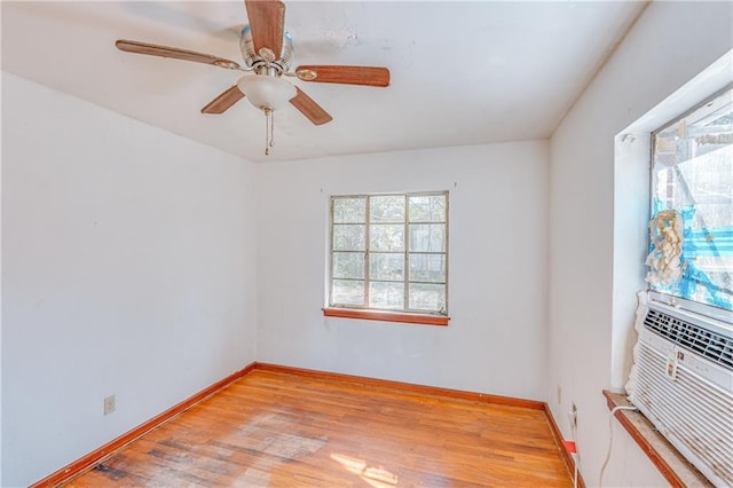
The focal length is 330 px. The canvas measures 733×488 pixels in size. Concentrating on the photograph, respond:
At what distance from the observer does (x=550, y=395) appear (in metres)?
2.68

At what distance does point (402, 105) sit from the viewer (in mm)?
2131

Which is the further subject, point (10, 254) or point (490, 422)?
point (490, 422)

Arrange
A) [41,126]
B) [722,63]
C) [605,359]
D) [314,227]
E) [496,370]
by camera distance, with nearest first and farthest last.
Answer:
[722,63], [605,359], [41,126], [496,370], [314,227]

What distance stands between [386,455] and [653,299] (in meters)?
1.78

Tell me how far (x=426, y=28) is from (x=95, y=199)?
2244 mm

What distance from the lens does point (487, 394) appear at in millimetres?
2930

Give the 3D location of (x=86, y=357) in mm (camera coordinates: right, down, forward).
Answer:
(-1782, 725, 2117)

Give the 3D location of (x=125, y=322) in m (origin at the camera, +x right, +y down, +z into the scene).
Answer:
(-1.70, 0.55, 2.35)

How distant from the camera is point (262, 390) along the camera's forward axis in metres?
3.15

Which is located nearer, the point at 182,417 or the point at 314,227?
the point at 182,417

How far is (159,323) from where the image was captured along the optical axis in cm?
260

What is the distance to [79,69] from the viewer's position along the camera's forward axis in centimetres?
172

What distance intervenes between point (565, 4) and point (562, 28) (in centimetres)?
15

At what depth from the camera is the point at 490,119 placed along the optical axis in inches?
93.4

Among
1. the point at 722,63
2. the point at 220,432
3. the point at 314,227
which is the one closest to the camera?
the point at 722,63

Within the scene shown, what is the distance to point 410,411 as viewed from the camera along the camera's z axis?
2.77m

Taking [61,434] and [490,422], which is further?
[490,422]

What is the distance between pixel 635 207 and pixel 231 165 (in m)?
3.20

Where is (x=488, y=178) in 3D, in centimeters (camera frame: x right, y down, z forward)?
(108, -58, 296)

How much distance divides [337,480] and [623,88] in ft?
8.16

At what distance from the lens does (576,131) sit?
2047 millimetres

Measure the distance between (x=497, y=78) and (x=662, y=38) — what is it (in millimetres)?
715
